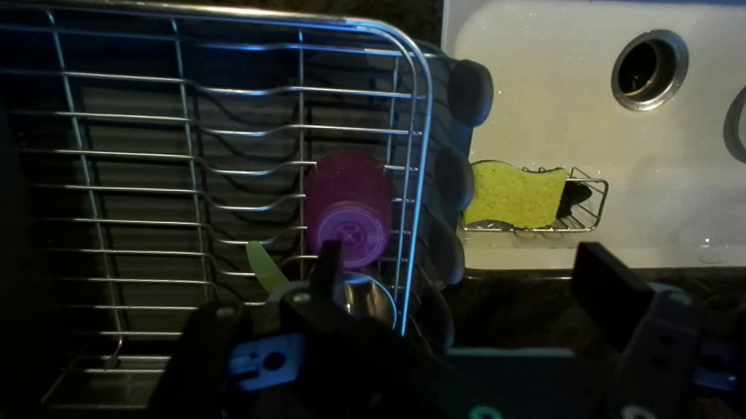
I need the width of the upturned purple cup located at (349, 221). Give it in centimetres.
about 6.5 centimetres
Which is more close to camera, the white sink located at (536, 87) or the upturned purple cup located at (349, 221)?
the upturned purple cup
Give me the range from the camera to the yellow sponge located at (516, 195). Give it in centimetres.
about 50.0 centimetres
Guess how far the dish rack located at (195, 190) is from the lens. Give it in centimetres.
about 37.3 centimetres
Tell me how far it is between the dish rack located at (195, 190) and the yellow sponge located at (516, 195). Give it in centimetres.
about 34.6 centimetres
